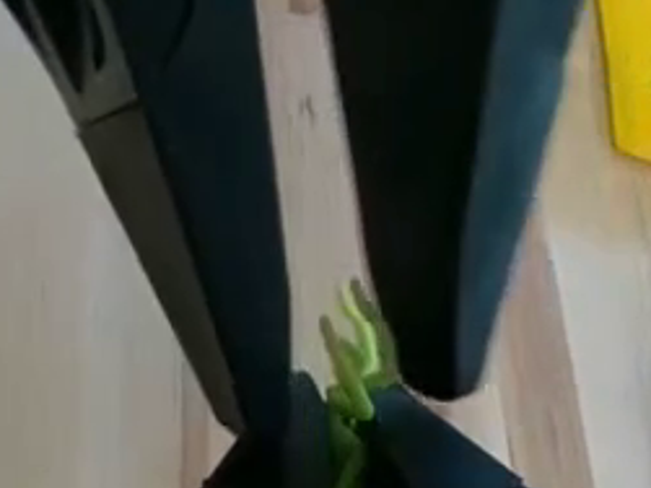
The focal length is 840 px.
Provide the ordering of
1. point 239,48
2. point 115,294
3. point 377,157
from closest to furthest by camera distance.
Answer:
point 239,48
point 377,157
point 115,294

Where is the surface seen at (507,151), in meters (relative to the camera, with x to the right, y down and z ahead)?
(0.018, -0.009, 0.087)

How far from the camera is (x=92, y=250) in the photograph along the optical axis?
0.984 ft

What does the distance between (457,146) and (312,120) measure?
290 millimetres

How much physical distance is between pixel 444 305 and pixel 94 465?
0.21 metres

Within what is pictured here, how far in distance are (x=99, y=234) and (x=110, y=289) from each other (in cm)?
2.1

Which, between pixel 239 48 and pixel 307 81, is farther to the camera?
pixel 307 81

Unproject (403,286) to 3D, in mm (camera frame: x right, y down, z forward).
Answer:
(9, 5, 96)

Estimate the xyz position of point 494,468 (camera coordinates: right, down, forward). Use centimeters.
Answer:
(1.6, 2.1, 8.0)

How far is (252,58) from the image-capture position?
73 mm

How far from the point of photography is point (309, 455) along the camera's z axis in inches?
3.19

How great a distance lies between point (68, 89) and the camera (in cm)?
8.4

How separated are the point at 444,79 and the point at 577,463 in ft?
1.04

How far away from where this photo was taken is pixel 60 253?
0.29 meters

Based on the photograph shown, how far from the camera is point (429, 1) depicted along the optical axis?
0.297 ft

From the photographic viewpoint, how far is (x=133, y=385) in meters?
0.29

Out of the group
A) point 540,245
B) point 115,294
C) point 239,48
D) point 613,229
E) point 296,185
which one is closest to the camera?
point 239,48

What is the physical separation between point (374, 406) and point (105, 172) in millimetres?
40

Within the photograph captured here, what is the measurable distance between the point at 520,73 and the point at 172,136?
0.04 metres

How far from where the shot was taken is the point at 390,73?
0.317ft

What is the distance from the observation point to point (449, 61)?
8.8cm

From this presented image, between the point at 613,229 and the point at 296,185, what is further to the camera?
the point at 613,229

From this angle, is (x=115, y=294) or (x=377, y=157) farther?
(x=115, y=294)
